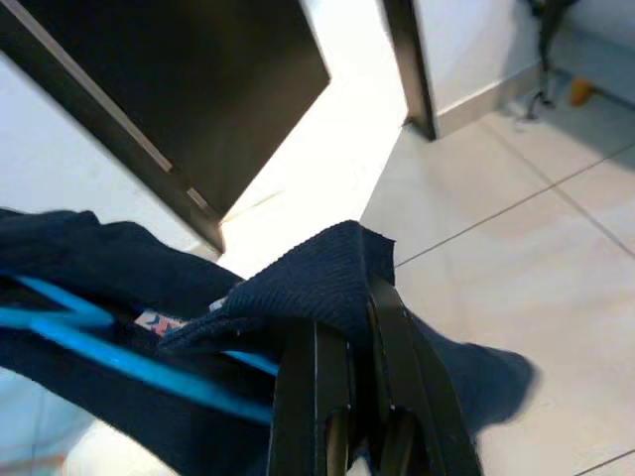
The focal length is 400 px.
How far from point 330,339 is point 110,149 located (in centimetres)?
101.4

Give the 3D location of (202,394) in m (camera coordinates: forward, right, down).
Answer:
(0.103, -0.030, 0.042)

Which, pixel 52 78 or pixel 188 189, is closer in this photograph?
pixel 52 78

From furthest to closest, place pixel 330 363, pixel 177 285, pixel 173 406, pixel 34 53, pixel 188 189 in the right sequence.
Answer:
pixel 188 189 > pixel 34 53 > pixel 177 285 > pixel 173 406 > pixel 330 363

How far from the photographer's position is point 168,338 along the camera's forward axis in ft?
0.336

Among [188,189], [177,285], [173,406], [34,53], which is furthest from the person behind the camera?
[188,189]

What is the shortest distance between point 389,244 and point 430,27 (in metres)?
1.061

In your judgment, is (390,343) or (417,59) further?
(417,59)

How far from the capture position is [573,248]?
35.40 inches

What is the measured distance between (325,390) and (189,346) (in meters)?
0.046

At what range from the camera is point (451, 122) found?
120.7 cm

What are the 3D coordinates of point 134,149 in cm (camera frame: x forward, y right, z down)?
(99.9, -46.3, -20.2)

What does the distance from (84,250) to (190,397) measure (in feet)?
0.266

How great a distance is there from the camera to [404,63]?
3.720ft

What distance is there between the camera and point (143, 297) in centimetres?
14.6

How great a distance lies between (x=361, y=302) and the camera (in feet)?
0.262

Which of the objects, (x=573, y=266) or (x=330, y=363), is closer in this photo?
(x=330, y=363)

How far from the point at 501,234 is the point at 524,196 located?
0.403ft

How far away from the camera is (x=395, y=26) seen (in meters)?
1.072

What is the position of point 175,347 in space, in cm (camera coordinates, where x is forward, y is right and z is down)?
(10.1, -3.7, 3.0)

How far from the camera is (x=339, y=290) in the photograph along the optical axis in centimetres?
8.1

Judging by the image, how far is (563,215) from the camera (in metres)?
0.948

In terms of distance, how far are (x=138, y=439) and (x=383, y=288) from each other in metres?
0.083
